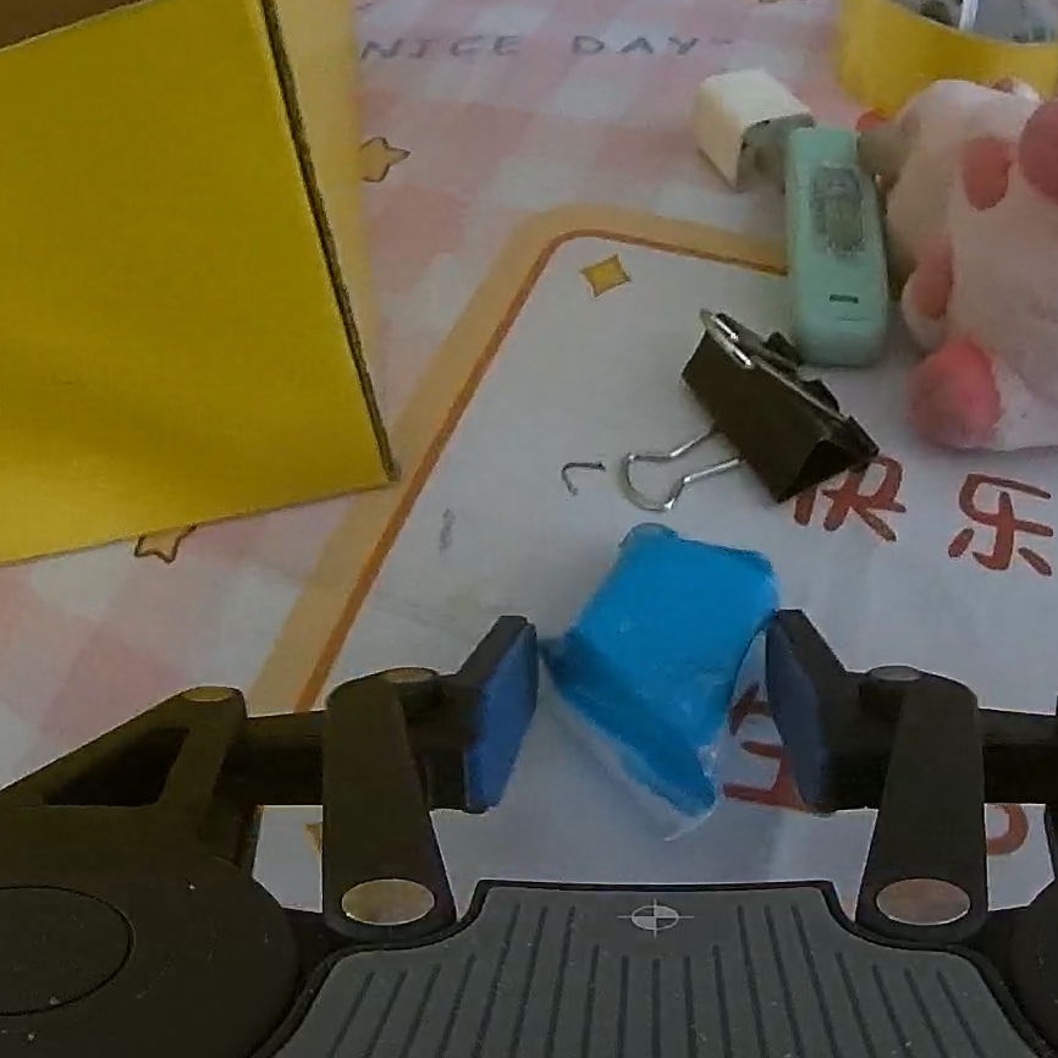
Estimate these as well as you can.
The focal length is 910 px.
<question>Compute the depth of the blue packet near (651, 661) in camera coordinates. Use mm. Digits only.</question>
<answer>138</answer>
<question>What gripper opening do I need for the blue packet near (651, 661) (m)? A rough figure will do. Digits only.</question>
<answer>0.03</answer>
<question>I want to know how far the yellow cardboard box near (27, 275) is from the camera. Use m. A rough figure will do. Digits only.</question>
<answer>0.13</answer>
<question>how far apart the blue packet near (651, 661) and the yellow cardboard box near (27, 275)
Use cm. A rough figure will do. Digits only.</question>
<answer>12</answer>
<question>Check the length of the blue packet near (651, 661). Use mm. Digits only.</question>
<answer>40</answer>
